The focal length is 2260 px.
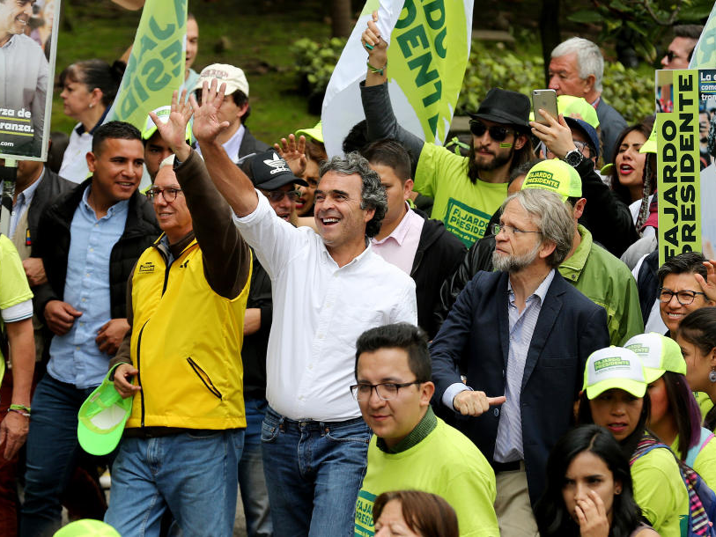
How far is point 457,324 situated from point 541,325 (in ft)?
1.81

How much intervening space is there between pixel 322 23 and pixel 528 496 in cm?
2681

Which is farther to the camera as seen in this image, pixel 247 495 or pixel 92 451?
pixel 247 495

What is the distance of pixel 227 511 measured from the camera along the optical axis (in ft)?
34.5

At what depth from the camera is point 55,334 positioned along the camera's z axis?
41.5 ft

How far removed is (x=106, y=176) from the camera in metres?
12.7

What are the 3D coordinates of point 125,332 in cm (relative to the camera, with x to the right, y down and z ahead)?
(-126, 35, 1223)

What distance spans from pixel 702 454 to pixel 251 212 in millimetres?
2152

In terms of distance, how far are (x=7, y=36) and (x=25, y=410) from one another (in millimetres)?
2196

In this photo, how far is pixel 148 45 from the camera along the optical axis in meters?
14.6

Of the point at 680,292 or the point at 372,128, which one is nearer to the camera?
the point at 680,292

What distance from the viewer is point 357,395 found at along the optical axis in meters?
8.84

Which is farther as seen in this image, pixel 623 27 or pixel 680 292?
pixel 623 27

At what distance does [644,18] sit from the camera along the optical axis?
795 inches

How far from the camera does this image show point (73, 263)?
12.7m

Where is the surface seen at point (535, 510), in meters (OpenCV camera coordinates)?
(0.70, 0.95, 8.84)

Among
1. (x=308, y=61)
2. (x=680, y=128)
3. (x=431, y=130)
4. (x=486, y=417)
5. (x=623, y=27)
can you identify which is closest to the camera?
(x=486, y=417)

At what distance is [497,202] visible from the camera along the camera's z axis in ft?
42.5

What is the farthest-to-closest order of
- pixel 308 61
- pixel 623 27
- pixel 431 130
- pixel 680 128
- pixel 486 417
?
pixel 308 61, pixel 623 27, pixel 431 130, pixel 680 128, pixel 486 417

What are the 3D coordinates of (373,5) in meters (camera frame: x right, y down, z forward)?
(0.10, -1.59, 13.64)

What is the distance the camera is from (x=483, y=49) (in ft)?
92.5

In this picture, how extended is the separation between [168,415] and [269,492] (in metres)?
0.59

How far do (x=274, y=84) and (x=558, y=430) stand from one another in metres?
21.9
